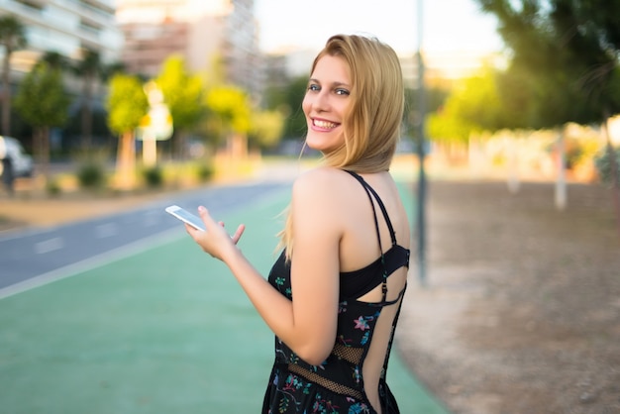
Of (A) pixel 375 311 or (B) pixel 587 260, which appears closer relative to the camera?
(A) pixel 375 311

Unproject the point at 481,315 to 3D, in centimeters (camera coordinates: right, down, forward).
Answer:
(174, 110, 753)

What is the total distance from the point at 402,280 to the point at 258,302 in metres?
0.35

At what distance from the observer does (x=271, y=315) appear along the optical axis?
156 centimetres

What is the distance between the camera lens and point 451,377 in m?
5.48

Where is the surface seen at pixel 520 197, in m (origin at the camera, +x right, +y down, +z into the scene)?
(7.25, -0.32, 25.56)

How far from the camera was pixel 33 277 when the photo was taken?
9812 millimetres

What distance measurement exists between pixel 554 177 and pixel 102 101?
2048 inches

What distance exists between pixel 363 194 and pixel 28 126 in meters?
54.4

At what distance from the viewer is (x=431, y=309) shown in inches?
314

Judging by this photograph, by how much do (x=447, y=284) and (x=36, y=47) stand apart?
64.2 meters

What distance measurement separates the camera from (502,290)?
8836mm

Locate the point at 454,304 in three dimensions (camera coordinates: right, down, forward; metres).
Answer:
(1.59, 1.07, 8.18)

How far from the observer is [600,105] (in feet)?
20.0

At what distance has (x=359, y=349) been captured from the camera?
1.67m

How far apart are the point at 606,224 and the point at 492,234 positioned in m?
3.00

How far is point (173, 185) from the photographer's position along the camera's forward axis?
100ft

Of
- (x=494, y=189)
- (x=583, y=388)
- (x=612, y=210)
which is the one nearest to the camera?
(x=583, y=388)

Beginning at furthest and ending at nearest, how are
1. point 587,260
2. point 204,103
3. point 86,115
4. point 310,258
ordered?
point 86,115 > point 204,103 > point 587,260 > point 310,258

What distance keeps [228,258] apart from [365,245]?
12.1 inches

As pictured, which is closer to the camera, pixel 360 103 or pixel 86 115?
pixel 360 103

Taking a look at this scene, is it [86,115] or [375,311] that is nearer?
[375,311]

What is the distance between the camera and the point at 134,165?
3070 centimetres
